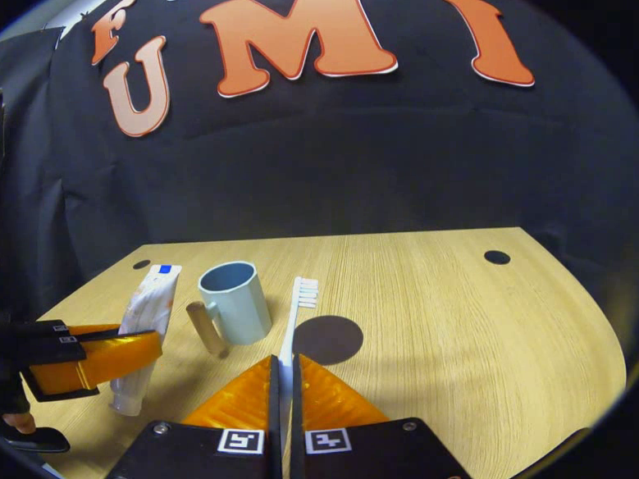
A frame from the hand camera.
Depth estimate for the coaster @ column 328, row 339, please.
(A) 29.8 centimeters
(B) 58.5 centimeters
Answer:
A
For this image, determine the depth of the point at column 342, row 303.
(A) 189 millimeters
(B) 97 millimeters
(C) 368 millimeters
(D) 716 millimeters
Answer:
C
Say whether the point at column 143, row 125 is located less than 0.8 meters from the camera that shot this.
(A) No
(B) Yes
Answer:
B
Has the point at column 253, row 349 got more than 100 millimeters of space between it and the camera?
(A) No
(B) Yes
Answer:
B
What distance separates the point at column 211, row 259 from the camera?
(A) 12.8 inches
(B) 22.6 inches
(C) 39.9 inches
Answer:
B
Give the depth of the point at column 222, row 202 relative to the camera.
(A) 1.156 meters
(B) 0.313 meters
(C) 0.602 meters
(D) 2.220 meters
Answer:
C
